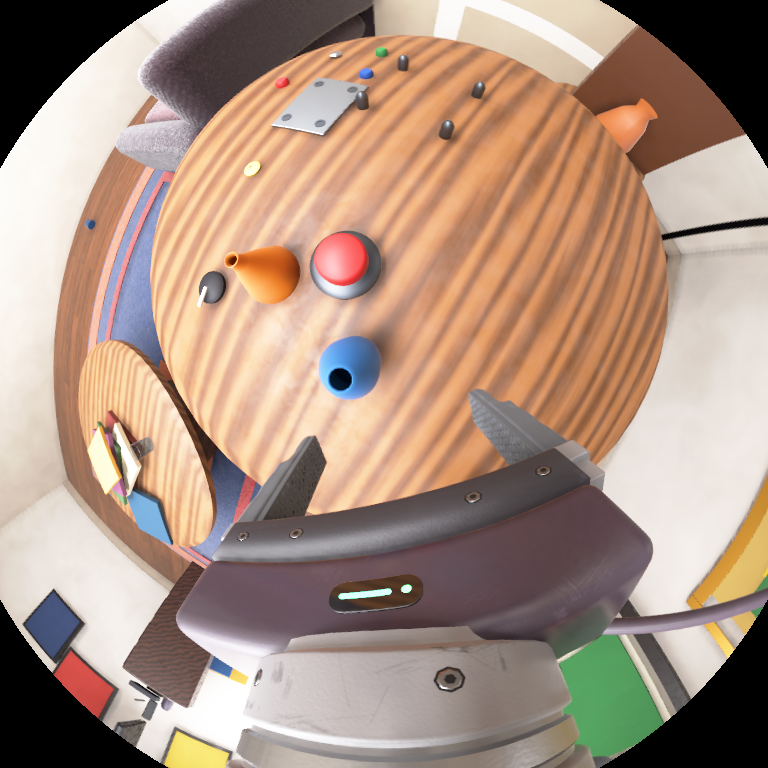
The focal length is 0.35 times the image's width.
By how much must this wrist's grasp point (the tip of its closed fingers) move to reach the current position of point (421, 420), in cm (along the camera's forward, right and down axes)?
(22.9, 5.1, 2.5)

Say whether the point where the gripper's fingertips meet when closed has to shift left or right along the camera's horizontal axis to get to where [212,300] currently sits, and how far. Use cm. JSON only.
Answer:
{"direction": "left", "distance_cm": 29.0}

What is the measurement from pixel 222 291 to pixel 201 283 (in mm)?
47

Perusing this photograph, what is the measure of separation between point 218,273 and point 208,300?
0.048 m

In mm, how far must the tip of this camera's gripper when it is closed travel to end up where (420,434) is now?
245

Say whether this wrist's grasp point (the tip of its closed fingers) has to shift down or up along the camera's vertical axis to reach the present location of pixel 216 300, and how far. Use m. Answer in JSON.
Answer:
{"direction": "up", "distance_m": 0.169}

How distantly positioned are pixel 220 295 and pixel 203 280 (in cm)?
4.5

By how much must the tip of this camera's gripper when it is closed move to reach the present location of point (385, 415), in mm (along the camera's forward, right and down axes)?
(228, -5, 17)

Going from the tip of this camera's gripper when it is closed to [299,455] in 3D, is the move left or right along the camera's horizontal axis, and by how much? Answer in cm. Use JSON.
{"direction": "left", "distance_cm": 6.0}

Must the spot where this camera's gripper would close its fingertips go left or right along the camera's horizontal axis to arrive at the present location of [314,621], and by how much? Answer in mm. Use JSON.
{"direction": "left", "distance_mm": 21}

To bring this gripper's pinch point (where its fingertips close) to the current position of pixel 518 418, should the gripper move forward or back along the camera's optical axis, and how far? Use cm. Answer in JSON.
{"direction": "back", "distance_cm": 7.0}

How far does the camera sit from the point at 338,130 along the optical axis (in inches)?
11.88

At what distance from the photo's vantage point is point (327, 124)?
0.292m

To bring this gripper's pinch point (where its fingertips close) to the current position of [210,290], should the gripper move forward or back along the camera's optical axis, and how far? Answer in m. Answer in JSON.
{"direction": "forward", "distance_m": 0.168}

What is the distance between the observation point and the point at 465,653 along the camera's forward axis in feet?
0.070

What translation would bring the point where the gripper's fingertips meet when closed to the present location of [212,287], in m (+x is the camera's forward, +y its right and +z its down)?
(0.167, -0.287, -0.189)

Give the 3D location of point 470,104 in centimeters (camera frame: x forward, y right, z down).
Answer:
(27.8, 16.2, -52.5)

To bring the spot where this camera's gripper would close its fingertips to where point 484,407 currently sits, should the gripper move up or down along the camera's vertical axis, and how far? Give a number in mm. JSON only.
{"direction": "up", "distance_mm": 19}

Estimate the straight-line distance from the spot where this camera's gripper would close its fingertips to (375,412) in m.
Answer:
0.228

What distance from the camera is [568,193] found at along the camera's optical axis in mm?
315
